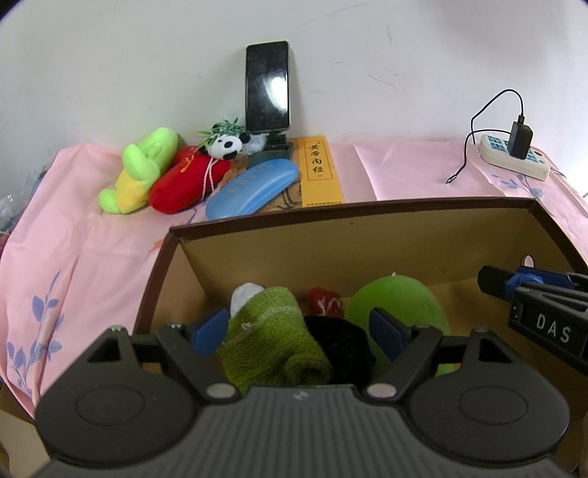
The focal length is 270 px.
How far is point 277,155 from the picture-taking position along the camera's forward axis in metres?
0.447

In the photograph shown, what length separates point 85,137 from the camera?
1.434ft

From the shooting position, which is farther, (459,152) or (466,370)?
(459,152)

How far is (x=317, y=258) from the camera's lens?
0.702 feet

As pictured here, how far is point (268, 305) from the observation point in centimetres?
17.0

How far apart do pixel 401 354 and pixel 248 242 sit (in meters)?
0.144

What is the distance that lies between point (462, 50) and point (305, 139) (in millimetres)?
379

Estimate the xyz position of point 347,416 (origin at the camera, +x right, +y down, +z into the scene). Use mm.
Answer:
(10, 37, 51)

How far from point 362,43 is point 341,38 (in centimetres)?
3.8

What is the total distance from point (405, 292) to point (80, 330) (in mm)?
361

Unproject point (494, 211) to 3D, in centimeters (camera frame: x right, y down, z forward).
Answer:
(16.3, -2.8, 19.1)

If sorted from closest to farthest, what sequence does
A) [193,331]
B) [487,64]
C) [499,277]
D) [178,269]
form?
[193,331], [499,277], [178,269], [487,64]

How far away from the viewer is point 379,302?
0.178 metres

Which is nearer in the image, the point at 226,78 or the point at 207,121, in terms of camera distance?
the point at 226,78

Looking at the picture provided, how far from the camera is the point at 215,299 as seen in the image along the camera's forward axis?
23.6 centimetres

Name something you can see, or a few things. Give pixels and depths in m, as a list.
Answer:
- cardboard box (367, 242): 0.205 m
- green knit plush (272, 340): 0.146 m

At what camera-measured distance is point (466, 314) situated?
0.759ft

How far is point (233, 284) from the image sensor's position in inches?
8.86
